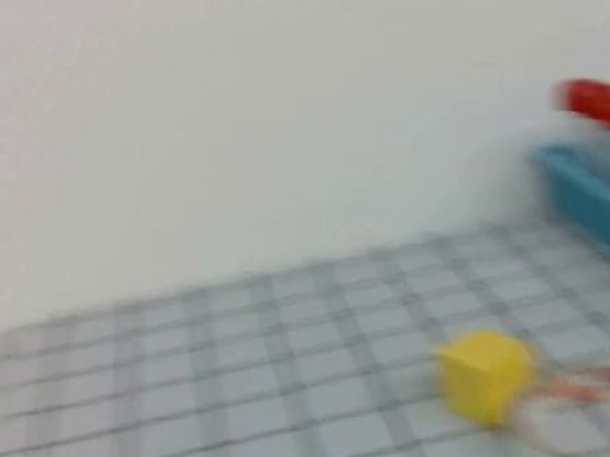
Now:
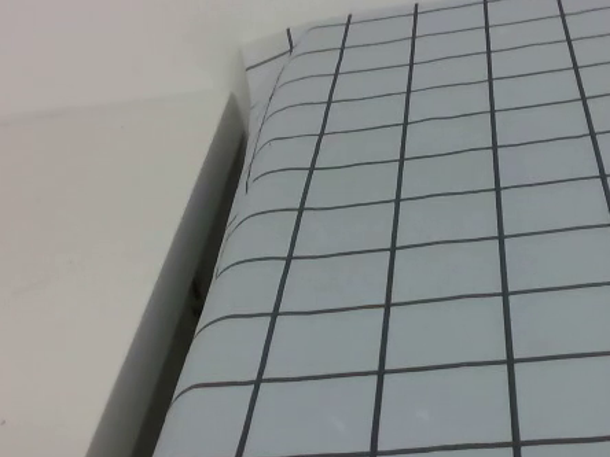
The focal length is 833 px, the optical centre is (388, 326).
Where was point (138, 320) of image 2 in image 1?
out of view
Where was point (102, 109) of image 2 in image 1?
out of view
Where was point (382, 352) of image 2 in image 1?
out of view
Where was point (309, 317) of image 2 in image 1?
out of view
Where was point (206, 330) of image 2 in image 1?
out of view
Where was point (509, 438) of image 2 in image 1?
out of view
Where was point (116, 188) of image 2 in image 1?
out of view
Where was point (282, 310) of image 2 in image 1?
out of view
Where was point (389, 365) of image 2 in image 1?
out of view
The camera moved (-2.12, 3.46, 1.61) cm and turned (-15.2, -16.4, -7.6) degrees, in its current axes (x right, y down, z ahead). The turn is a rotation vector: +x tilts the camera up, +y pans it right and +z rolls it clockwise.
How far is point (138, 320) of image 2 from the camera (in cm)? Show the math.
Match in image 1: out of view, so can't triangulate
Estimated depth ~ 43.2 cm
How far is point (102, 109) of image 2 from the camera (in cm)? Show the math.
Match in image 1: out of view, so can't triangulate
Estimated depth ~ 65.4 cm
